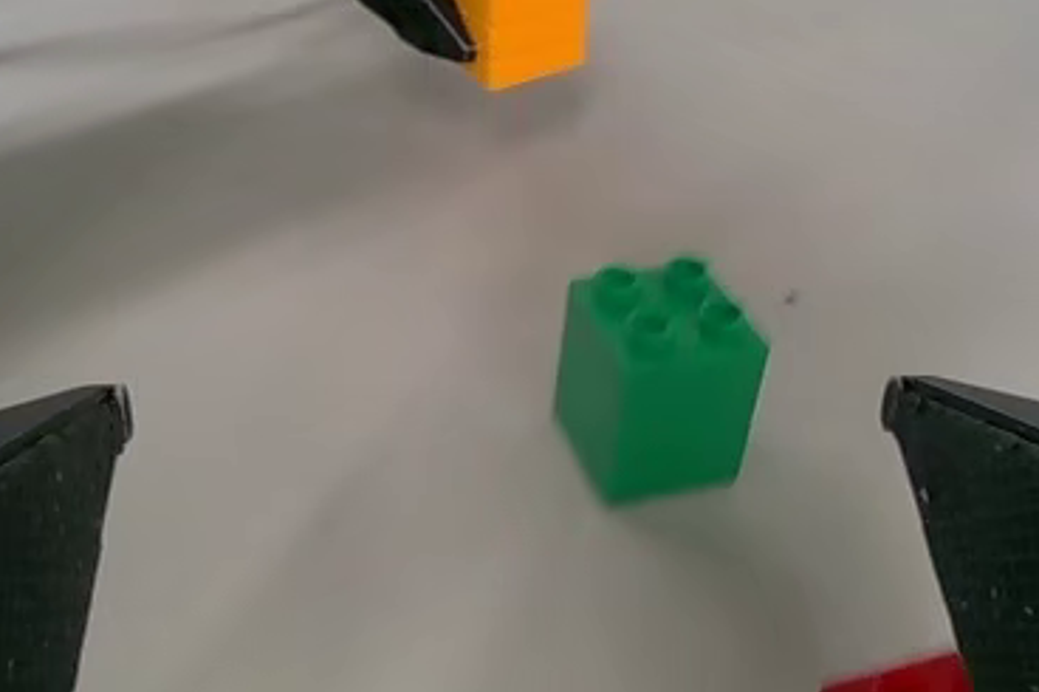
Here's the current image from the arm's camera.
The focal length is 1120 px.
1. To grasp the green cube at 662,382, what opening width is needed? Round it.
around 0.04 m
